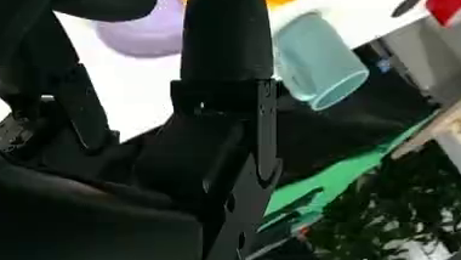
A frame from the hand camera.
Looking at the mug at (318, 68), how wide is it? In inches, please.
4.3 in.

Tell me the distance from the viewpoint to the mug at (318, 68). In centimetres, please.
53.4 cm.

